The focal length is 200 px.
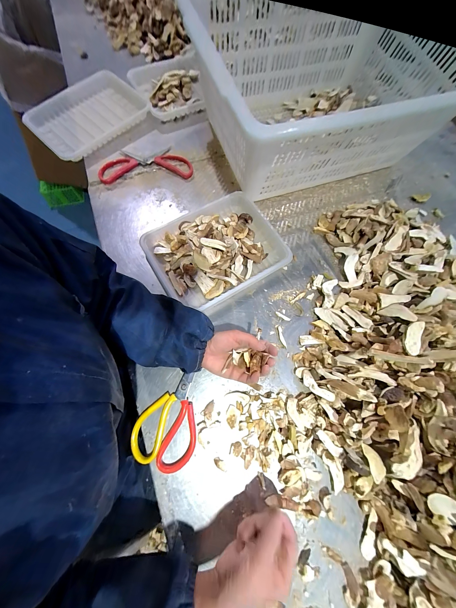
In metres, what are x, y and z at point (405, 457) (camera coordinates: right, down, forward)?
(0.263, 0.227, 0.298)

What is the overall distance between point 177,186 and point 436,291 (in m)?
0.61

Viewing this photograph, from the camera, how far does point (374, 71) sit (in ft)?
1.62

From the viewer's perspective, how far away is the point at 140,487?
351 mm

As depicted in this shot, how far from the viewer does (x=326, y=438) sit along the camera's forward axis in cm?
33.4

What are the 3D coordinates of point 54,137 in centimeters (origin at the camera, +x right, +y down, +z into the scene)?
(-46.9, -44.9, 54.4)

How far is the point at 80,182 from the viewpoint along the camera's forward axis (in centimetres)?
146.0

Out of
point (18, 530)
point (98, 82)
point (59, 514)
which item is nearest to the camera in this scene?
point (18, 530)

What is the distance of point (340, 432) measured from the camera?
344 millimetres

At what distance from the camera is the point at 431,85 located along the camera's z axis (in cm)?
44.0

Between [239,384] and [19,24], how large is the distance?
2110 millimetres

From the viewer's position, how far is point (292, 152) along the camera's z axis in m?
0.36

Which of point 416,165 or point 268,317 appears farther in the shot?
point 416,165

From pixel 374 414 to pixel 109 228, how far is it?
2.060 ft

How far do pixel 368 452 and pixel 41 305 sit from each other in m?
0.50

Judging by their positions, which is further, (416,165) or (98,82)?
(98,82)

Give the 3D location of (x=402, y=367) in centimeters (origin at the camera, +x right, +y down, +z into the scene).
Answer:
(29.1, 10.6, 33.7)

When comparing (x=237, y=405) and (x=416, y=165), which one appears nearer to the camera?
(x=237, y=405)

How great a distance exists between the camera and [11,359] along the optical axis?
0.16 metres

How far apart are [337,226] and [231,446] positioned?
1.634ft

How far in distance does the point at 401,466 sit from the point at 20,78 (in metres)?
1.86

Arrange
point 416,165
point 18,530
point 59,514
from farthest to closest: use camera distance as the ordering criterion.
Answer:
point 416,165 > point 59,514 > point 18,530

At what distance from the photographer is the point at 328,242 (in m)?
0.47
